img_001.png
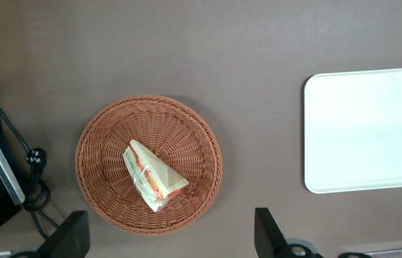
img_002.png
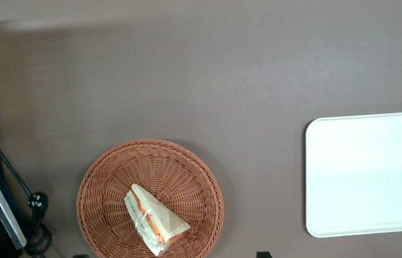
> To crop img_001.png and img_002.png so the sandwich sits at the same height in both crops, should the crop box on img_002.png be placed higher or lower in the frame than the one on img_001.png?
lower
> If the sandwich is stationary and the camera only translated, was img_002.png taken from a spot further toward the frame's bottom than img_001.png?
no
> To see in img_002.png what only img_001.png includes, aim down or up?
down
